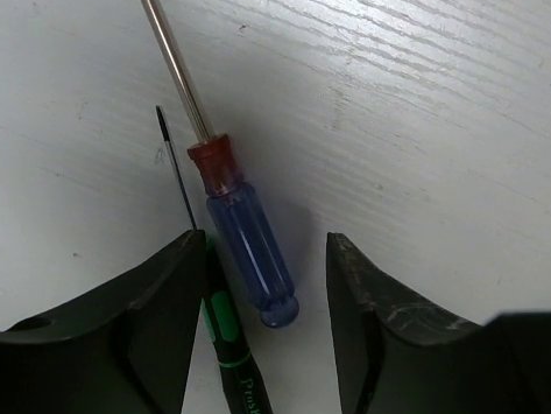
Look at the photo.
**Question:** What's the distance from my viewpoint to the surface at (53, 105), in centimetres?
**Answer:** 15.5 cm

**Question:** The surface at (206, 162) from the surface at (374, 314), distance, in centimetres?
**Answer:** 8.8 cm

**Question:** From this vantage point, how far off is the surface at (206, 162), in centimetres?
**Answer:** 15.2 cm

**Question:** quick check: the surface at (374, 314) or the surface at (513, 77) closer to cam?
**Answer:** the surface at (374, 314)

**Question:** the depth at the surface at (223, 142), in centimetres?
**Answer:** 15.1 cm

